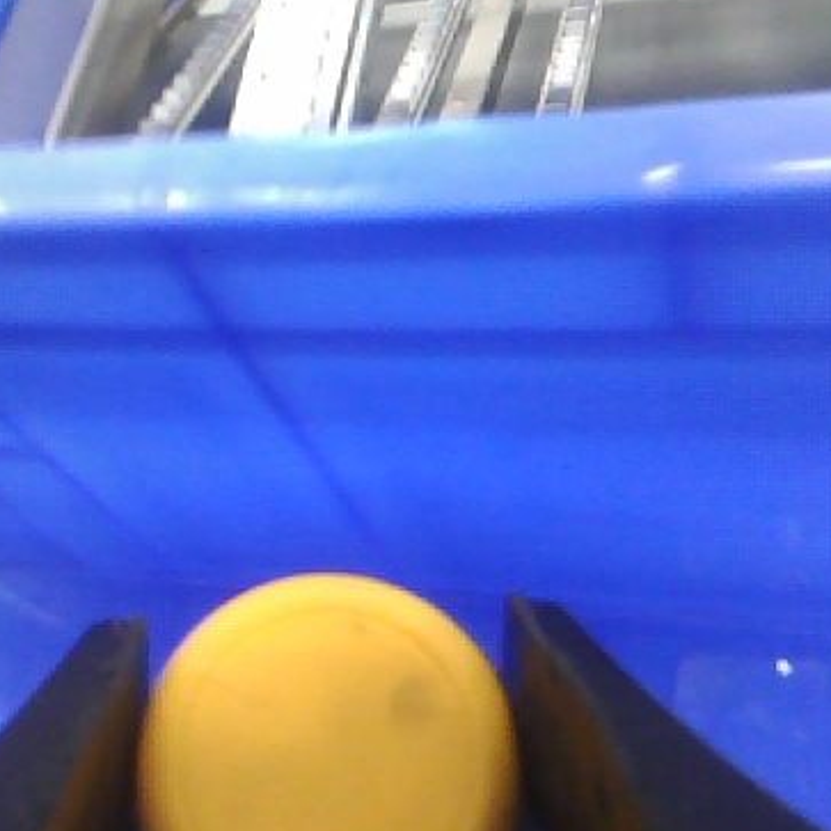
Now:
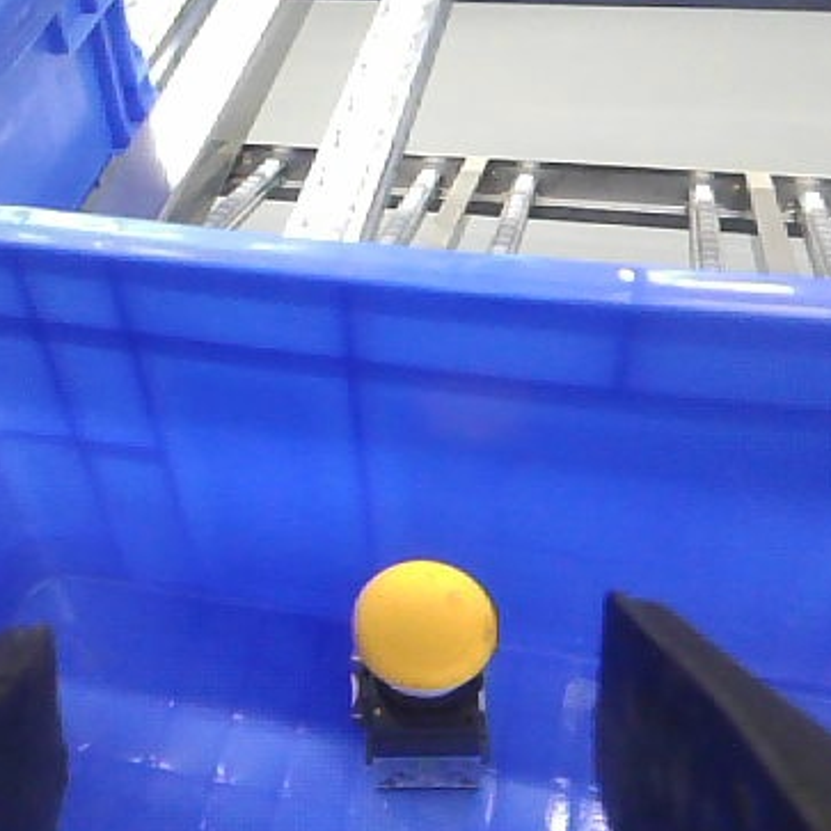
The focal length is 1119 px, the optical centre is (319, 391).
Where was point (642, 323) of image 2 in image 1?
[702, 226]
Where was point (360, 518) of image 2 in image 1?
[333, 500]
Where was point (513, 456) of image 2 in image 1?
[527, 425]
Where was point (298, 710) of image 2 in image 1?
hidden
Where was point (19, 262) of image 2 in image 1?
out of view
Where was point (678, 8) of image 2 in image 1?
out of view
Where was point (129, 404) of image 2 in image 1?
out of view
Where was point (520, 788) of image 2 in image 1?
hidden
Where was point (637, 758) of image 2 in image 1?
on the gripper
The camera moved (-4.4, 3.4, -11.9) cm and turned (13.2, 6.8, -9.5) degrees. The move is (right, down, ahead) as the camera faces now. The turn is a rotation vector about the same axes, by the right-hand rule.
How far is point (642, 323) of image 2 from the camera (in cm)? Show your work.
In image 1: (702, 226)
Lens distortion: small
Without the rotation = (702, 226) rotated by (-13.2, -6.8, 9.5) degrees = (558, 538)
Disparity in y = 538 - 323 = 215 px
Pixels from centre = 538 - 391 = 147 px
Depth = (focal length · move down - pixels from centre · move ahead) / disparity = (1119 · 3.4 - 147 · (-11.9)) / 215 = (3804.6 - (-1749.3)) / 215 = 5553.9 / 215 = 25.8 cm
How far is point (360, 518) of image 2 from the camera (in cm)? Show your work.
In image 1: (333, 500)
Lens distortion: small
Without the rotation = (333, 500) rotated by (-13.2, -6.8, 9.5) degrees = (155, 761)
Disparity in y = 761 - 518 = 243 px
Pixels from centre = 761 - 391 = 370 px
Depth = (focal length · move down - pixels from centre · move ahead) / disparity = (1119 · 3.4 - 370 · (-11.9)) / 243 = (3804.6 - (-4403)) / 243 = 8207.6 / 243 = 33.8 cm
